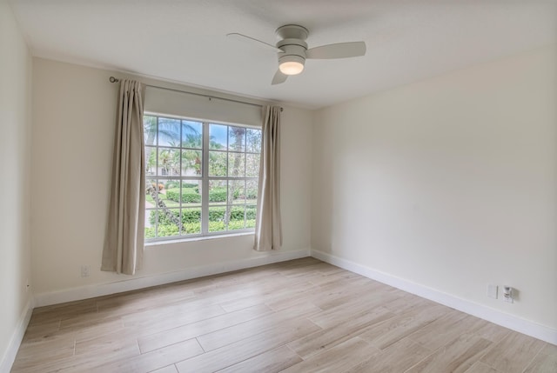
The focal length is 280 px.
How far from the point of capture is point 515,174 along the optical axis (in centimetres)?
248

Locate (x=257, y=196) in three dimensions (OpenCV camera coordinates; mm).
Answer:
(-322, 158, 4180)

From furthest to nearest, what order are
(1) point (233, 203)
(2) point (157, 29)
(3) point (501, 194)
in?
(1) point (233, 203) → (3) point (501, 194) → (2) point (157, 29)

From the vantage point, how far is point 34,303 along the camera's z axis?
2.71m

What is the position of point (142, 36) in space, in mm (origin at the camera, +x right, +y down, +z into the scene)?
(-1136, -1249, 2307)

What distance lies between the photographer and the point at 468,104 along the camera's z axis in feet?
9.09

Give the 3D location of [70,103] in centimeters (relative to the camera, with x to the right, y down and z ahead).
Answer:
(-214, -86, 286)

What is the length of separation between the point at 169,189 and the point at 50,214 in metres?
1.19

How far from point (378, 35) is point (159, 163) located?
275 cm

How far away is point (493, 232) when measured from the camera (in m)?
2.61

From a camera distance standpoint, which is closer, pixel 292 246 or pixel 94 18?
pixel 94 18

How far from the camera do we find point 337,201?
168 inches

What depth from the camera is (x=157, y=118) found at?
11.2ft

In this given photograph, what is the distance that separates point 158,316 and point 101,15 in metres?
2.56

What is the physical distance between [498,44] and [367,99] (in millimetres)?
1596

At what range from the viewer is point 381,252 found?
3.62m

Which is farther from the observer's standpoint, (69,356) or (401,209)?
(401,209)

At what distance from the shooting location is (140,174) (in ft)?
10.2

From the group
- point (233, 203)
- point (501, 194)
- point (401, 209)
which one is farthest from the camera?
point (233, 203)

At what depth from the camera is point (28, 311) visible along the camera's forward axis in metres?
2.49

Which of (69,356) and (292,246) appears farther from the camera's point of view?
(292,246)

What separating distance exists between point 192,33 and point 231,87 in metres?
1.34

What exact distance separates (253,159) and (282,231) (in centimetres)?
122
